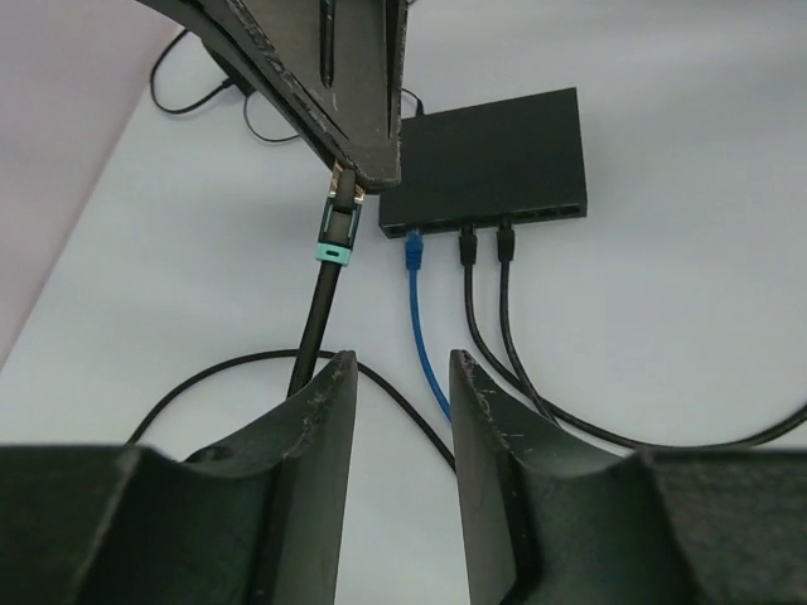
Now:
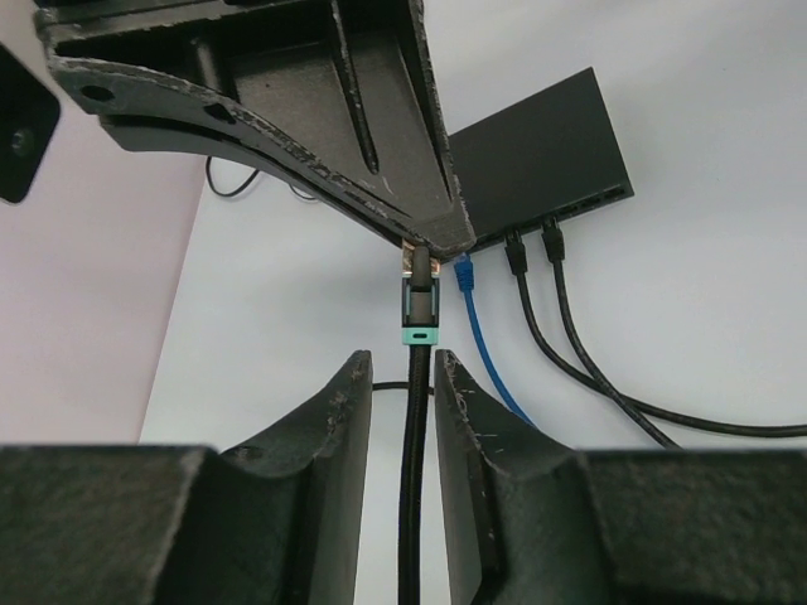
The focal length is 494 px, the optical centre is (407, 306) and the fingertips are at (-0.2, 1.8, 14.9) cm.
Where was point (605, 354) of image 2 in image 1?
[532, 357]
